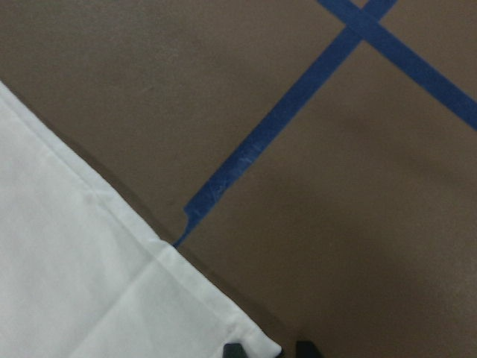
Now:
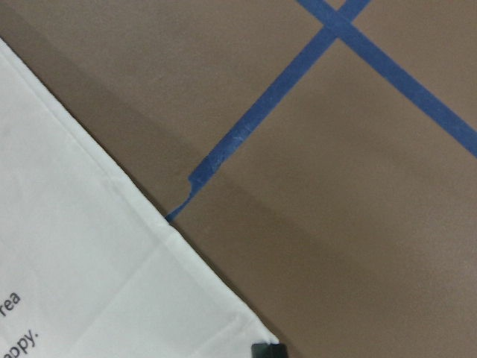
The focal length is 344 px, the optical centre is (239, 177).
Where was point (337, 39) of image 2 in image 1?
[363, 41]
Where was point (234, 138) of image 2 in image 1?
[240, 159]
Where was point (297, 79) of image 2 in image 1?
[315, 88]
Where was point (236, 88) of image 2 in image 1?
[242, 100]
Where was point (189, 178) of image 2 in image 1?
[185, 209]
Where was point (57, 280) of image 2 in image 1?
[21, 338]
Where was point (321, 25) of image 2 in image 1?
[343, 26]
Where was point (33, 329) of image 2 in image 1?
out of view
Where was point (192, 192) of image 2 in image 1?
[189, 227]
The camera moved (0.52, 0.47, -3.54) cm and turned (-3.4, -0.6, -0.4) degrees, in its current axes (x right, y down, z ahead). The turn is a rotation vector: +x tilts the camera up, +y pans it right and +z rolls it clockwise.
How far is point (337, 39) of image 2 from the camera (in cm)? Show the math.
Match in image 1: (363, 41)
Lens distortion: small
Corrected for the turn = (363, 41) rotated by (3.4, 0.6, 0.4) degrees = (371, 17)
Parallax in x = 371 - 337 = 34 px
Pixels from centre = 371 - 239 = 132 px
Depth = (focal length · move right - pixels from centre · move ahead) / parallax = (344 · 0.52 - 132 · (-3.54)) / 34 = (178.88 - (-467.28)) / 34 = 646.16 / 34 = 19.0 cm
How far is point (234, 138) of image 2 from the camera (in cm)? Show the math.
Match in image 1: (240, 159)
Lens distortion: small
Corrected for the turn = (240, 159) rotated by (3.4, 0.6, 0.4) degrees = (244, 138)
Parallax in x = 244 - 234 = 10 px
Pixels from centre = 244 - 239 = 5 px
Depth = (focal length · move right - pixels from centre · move ahead) / parallax = (344 · 0.52 - 5 · (-3.54)) / 10 = (178.88 - (-17.7)) / 10 = 196.58 / 10 = 19.7 cm
